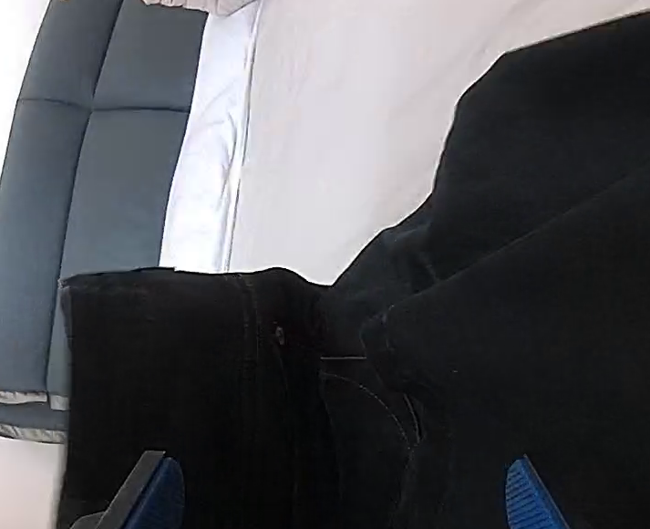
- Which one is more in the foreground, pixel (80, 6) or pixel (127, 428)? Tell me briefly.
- Going with pixel (127, 428).
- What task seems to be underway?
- Handling or folding dark clothing
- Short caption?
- Black garment on a white sheet
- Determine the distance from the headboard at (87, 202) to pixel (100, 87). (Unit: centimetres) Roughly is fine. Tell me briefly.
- Close to 38cm.
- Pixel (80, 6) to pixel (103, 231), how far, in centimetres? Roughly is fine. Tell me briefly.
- Looks like 76cm.
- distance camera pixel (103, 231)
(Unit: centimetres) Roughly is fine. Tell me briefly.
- Estimated at 170cm.
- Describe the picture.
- A black garment with visible stitching lies on a white sheet next to a grey padded panel, with two blue gripper tips at the bottom edge.
